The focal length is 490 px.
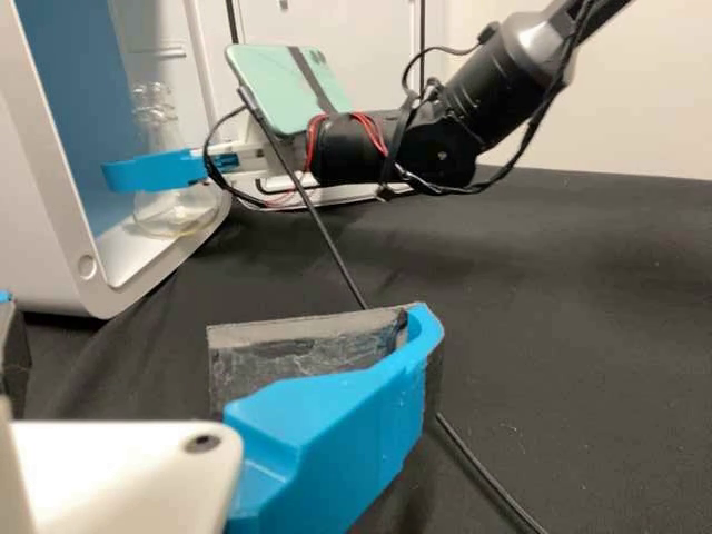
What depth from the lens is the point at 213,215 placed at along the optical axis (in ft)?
1.829

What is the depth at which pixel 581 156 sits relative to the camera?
2.202 ft

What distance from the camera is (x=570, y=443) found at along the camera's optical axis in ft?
0.934

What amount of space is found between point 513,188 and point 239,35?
0.369 meters

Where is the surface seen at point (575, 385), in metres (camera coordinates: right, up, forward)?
(0.144, -0.075, 0.325)

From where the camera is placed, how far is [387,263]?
0.481 meters

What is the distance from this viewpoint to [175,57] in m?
0.514

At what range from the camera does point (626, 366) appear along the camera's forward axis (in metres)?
0.338

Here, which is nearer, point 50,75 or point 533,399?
point 533,399

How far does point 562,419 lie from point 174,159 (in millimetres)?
369

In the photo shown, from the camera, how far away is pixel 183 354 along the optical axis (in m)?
0.373

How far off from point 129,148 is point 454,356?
40.7 cm

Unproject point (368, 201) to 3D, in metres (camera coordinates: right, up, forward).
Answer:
(0.020, 0.085, 0.625)

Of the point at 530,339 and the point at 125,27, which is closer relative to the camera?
the point at 530,339

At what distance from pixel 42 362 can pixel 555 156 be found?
2.080 ft

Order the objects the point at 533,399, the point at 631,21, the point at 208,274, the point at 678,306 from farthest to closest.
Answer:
the point at 631,21, the point at 208,274, the point at 678,306, the point at 533,399

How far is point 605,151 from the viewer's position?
65.7 cm

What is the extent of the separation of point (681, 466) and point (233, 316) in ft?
1.044

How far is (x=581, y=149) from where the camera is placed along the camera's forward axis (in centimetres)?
66.8

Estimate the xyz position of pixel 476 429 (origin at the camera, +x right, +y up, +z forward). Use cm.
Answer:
(7.3, -9.5, 29.6)

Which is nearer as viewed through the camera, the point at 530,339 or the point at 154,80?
the point at 530,339

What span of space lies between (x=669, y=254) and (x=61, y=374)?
52.1 cm

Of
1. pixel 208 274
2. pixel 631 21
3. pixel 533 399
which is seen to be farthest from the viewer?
pixel 631 21
